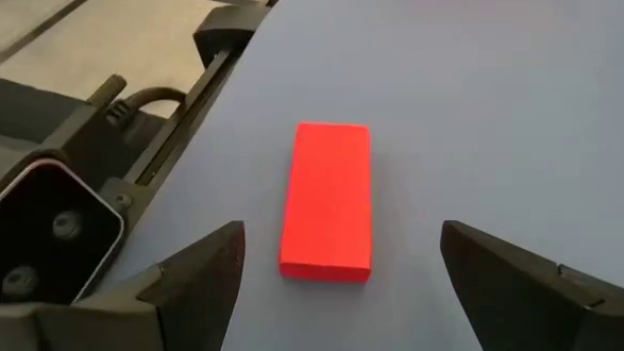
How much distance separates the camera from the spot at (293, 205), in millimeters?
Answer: 123 mm
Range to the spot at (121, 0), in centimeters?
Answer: 175.3 cm
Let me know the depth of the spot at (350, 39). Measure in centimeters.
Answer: 19.6 cm
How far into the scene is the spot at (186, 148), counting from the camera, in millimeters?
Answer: 157 mm
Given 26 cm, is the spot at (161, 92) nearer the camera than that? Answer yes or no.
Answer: Yes
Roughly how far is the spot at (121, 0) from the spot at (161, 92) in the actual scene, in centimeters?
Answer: 202.5 cm
